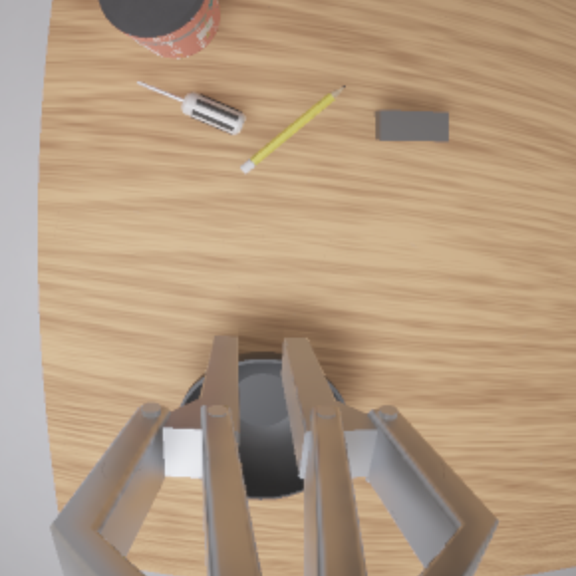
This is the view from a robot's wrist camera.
Prompt: From this vantage point, how far off is the screwdriver at (207, 110) (centimetres)? A rough figure will do. Just the number.
Response: 37

Prompt: From this vantage point, how far off is the pencil at (290, 130) (centimetres)? A rough figure will do. Just the number.
Response: 39

Prompt: From this vantage point, how far off is the surface at (6, 386) (centimetres)? A rough figure will do. Just the number.
Response: 131

Prompt: From this vantage point, how far off is the block at (412, 126) (centimetres)? A rough figure will do. Just the number.
Response: 38

Prompt: From this vantage point, how far off is the surface at (406, 304) (centimetres)? A rough figure will do. Just the number.
Response: 46

